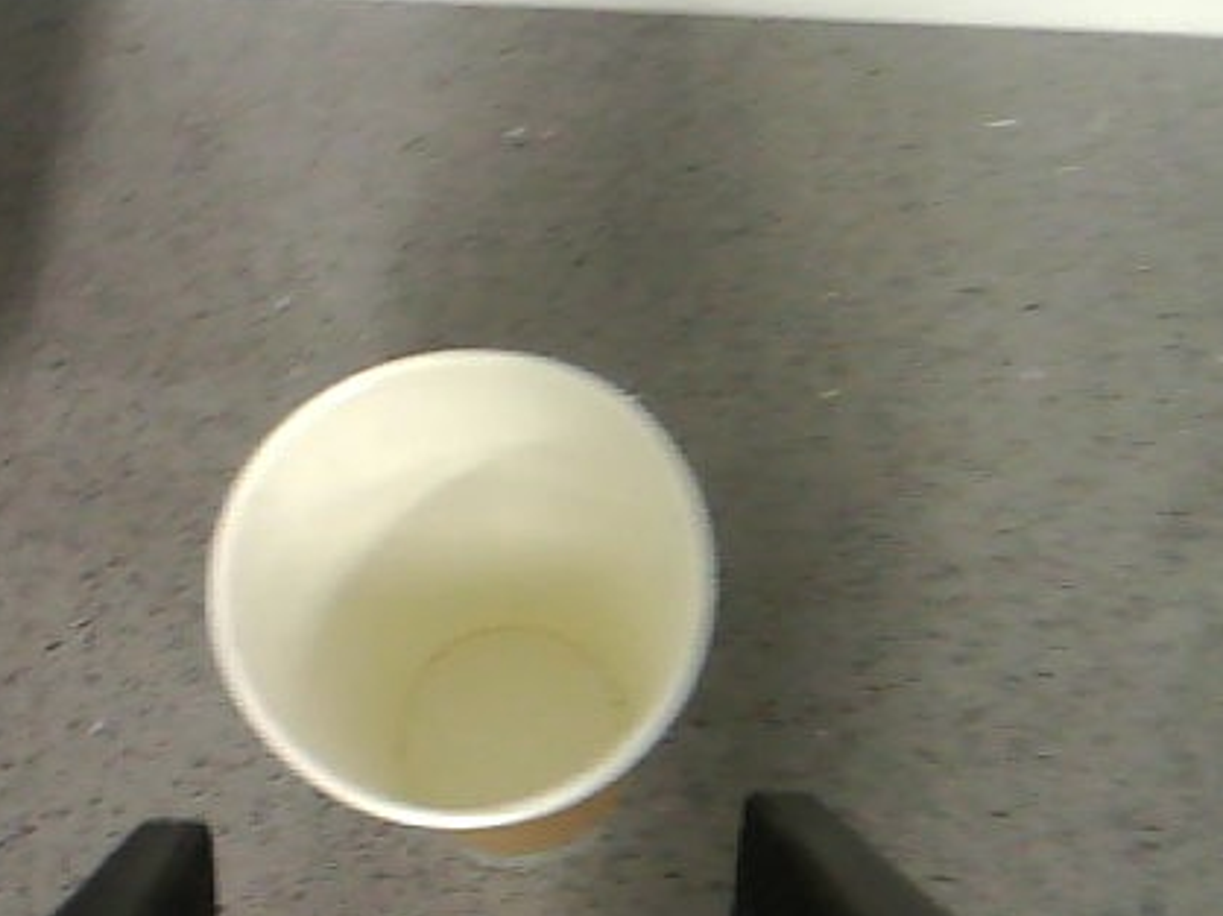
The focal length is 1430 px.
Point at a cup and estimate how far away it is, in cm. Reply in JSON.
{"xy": [463, 554], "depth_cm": 32.5}
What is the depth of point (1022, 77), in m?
0.441
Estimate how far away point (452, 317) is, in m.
0.428
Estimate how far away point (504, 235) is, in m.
0.438
